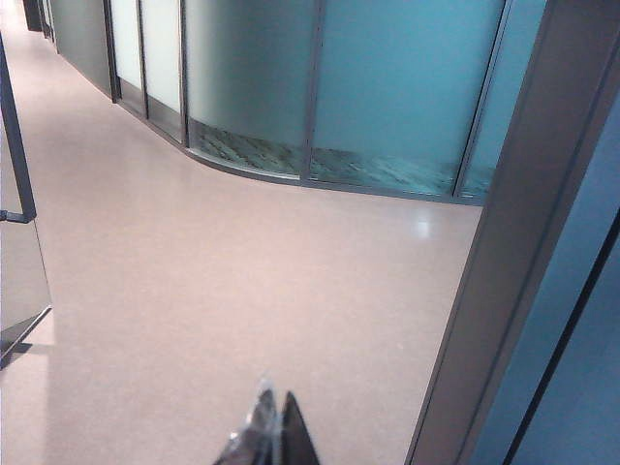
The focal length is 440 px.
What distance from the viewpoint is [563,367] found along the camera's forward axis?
0.870ft

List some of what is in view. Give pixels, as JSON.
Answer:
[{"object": "pale floor", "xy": [213, 291]}, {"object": "curved glass partition", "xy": [291, 87]}, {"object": "grey metal post", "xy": [523, 242]}]
